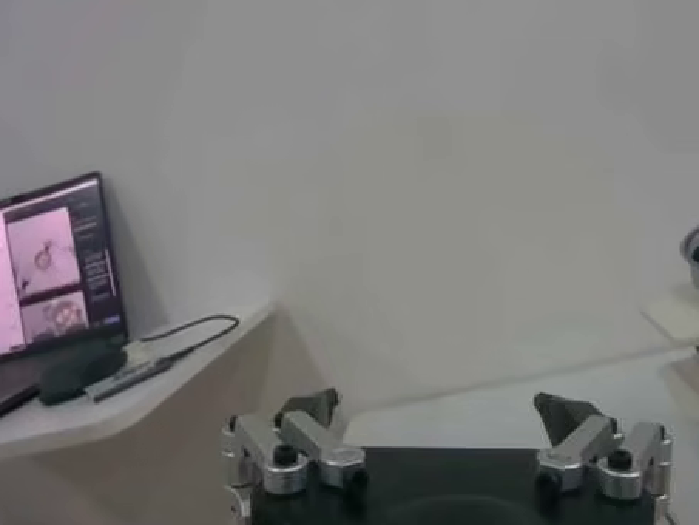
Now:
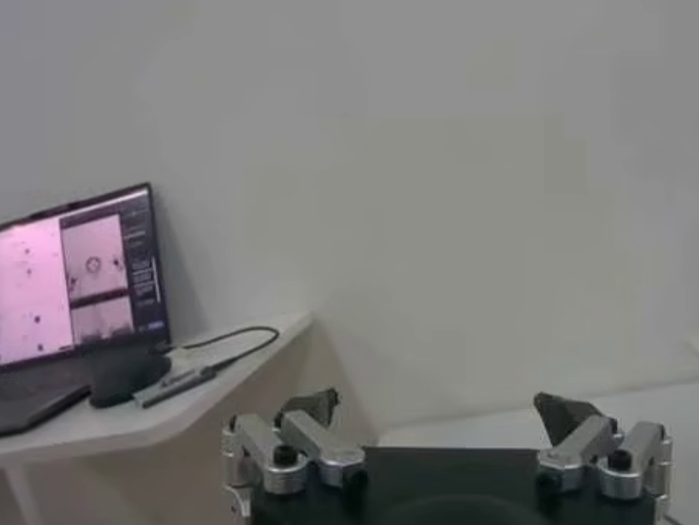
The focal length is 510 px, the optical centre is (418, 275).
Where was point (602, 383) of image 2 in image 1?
[566, 360]
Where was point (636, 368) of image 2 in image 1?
[599, 341]
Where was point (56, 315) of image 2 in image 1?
[5, 314]
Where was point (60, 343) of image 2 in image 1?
[11, 343]
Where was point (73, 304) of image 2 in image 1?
[23, 302]
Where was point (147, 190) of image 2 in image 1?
[97, 180]
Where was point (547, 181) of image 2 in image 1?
[505, 158]
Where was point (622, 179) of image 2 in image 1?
[580, 154]
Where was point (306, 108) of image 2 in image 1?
[259, 90]
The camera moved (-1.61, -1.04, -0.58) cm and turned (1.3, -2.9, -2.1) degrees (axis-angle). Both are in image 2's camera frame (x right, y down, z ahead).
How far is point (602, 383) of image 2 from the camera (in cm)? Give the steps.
In image 1: (566, 360)
Lens distortion: small
Without the rotation = (566, 360) rotated by (-1.3, 2.9, 2.1) degrees = (592, 379)
Parallax in x = 592 - 602 = -10 px
Pixels from centre = 592 - 418 = 174 px
Depth = (focal length · move right - pixels from centre · move ahead) / parallax = (510 · (-1.61) - 174 · (-0.58)) / (-10) = (-821.1 - (-100.92)) / (-10) = -720.18 / (-10) = 72.0 cm
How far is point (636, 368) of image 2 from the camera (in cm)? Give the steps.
In image 1: (599, 341)
Lens distortion: small
Without the rotation = (599, 341) rotated by (-1.3, 2.9, 2.1) degrees = (626, 361)
Parallax in x = 626 - 636 = -10 px
Pixels from centre = 626 - 418 = 208 px
Depth = (focal length · move right - pixels from centre · move ahead) / parallax = (510 · (-1.61) - 208 · (-0.58)) / (-10) = (-821.1 - (-120.64)) / (-10) = -700.46 / (-10) = 70.0 cm
